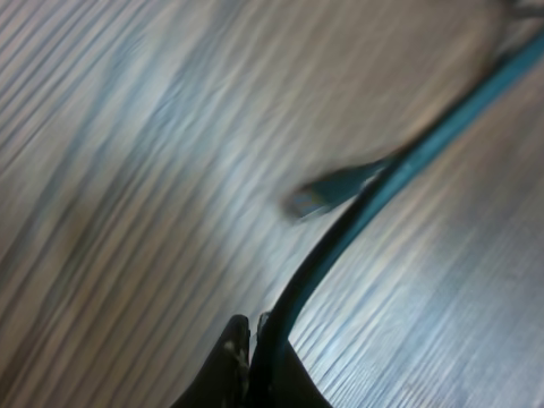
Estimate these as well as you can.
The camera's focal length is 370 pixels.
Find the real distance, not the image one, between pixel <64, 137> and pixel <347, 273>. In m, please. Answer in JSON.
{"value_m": 0.140}

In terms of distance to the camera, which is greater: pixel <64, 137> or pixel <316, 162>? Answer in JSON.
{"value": "pixel <316, 162>"}

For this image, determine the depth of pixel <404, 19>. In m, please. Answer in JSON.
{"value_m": 0.183}

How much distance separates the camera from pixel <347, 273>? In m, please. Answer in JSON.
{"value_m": 0.182}

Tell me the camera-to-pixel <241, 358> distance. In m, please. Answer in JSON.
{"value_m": 0.071}

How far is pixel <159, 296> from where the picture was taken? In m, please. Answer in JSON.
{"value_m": 0.158}

